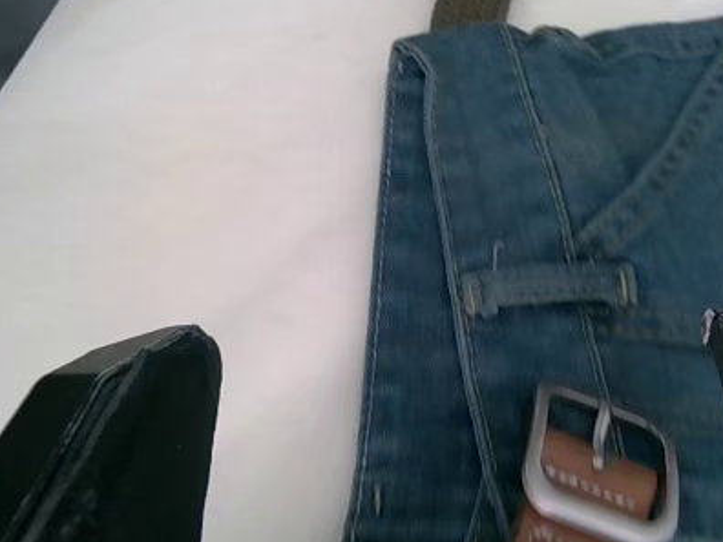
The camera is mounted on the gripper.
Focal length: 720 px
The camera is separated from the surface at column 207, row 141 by 237 mm.
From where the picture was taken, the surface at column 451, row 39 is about 229 mm away.
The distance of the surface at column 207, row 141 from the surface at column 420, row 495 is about 138 mm.
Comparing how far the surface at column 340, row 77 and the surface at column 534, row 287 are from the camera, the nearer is the surface at column 534, row 287.
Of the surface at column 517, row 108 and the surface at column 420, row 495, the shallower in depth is the surface at column 420, row 495.
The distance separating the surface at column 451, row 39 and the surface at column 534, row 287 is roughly 97 mm.
